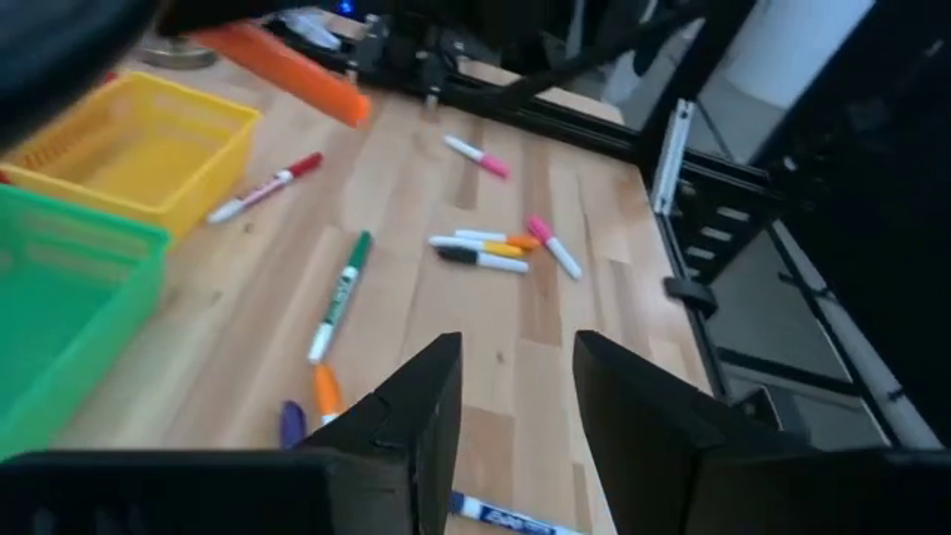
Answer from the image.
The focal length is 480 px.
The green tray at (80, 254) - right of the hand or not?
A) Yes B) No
B)
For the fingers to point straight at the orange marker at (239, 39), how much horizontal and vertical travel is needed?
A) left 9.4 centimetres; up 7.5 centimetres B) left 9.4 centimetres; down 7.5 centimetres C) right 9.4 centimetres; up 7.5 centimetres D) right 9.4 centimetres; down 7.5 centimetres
A)
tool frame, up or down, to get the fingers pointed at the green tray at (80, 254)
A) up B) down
B)
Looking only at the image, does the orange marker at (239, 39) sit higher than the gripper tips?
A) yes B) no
A)
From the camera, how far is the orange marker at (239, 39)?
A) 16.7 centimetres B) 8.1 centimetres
A)
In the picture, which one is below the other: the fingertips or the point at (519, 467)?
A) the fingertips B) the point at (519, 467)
B)
